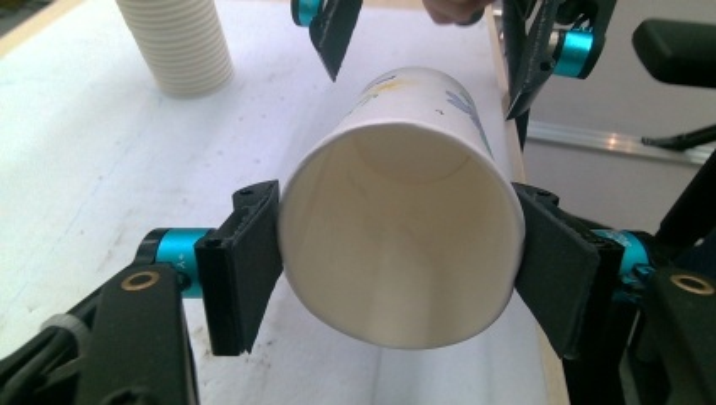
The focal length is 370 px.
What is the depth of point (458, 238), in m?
0.119
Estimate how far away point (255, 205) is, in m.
0.088
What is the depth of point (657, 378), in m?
0.063
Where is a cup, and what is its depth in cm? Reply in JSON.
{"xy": [174, 26], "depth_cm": 28.5}
